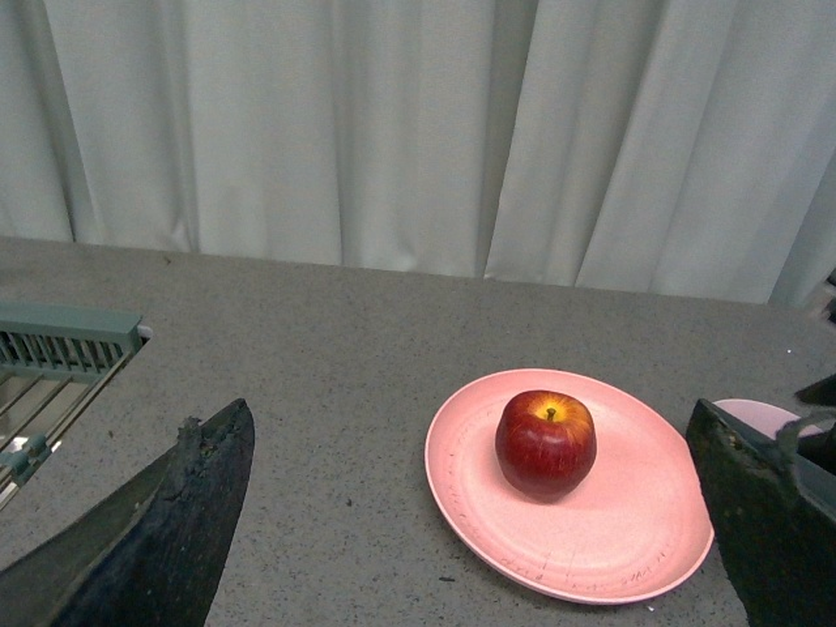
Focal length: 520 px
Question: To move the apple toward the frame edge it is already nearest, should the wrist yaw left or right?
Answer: left

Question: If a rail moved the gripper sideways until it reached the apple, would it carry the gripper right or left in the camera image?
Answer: right

